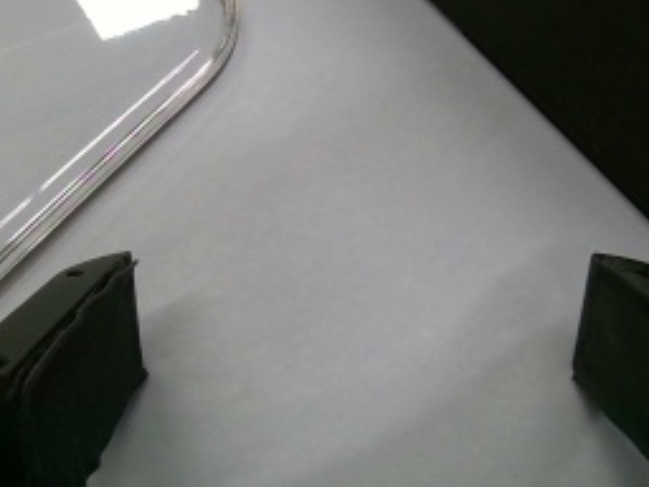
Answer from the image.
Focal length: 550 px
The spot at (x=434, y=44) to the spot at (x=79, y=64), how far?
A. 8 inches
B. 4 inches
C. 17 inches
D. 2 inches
B.
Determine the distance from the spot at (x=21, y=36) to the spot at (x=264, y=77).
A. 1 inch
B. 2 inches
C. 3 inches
C.
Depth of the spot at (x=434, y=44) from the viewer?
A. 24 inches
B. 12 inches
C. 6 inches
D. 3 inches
C.
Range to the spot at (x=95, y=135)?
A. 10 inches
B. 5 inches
B.
